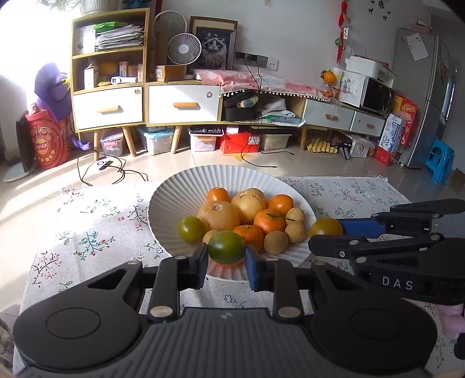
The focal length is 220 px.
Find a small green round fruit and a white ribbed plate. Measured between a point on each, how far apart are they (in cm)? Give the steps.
Small green round fruit: pixel (226, 247), depth ≈ 13.9 cm
White ribbed plate: pixel (180, 196), depth ≈ 27.9 cm
Offset across the image ≈ 7.0 cm
Depth offset = 27.9 − 13.9 = 14.0 cm
Straight-line distance = √(offset across the image² + depth offset²) = √(7.0² + 14.0²) = 15.7 cm
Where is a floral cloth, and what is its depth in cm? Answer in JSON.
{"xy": [99, 230], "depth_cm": 23.6}
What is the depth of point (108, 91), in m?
0.796
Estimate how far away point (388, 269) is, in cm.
8.5
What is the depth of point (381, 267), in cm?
8.9
